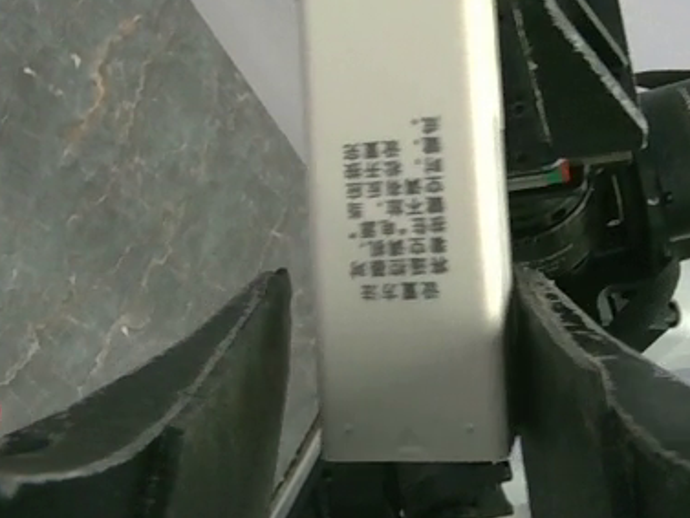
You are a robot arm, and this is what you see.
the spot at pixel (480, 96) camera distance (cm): 12.0
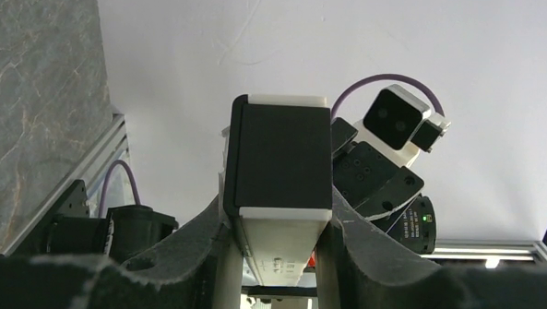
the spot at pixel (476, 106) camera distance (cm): 75.8
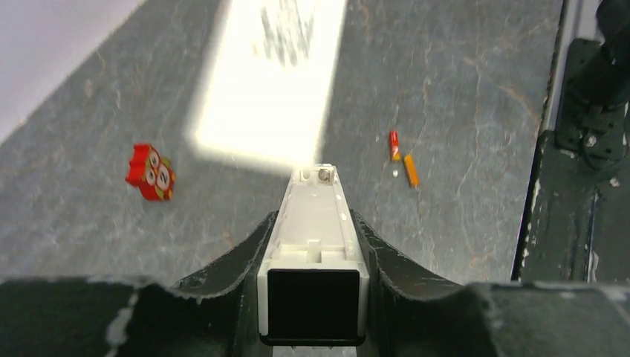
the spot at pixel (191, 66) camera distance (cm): 51.5
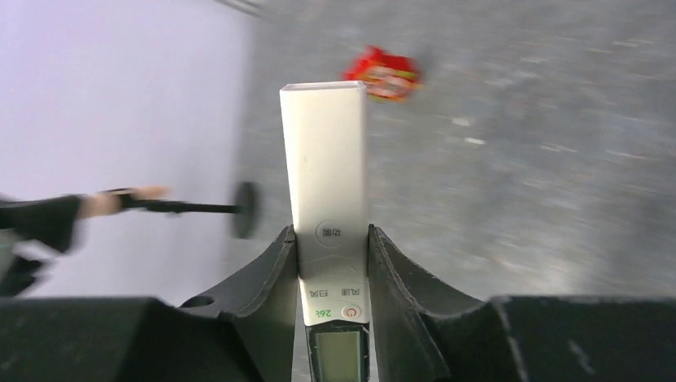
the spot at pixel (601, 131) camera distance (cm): 23.5
